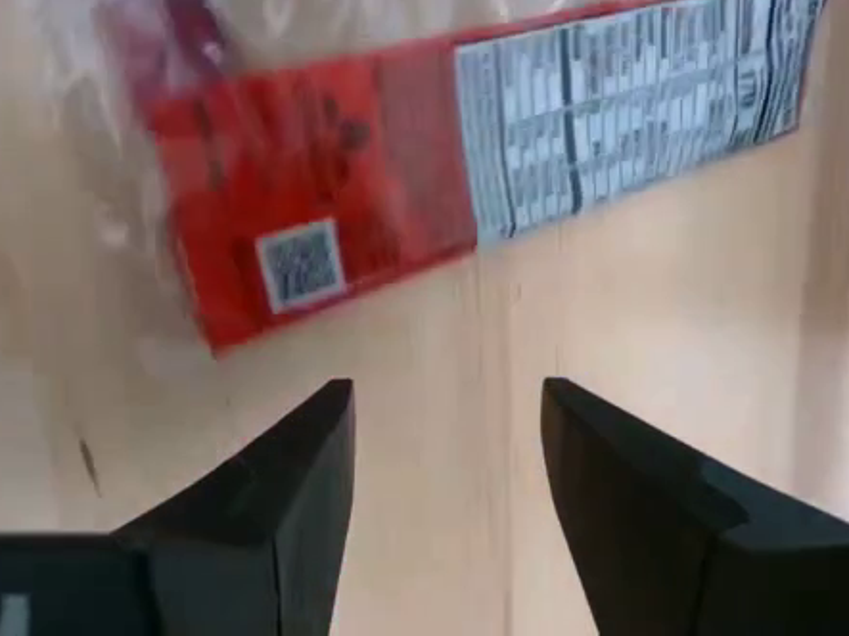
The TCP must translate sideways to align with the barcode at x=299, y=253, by 3 centimeters to the left.
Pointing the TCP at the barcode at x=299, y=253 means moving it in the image up.
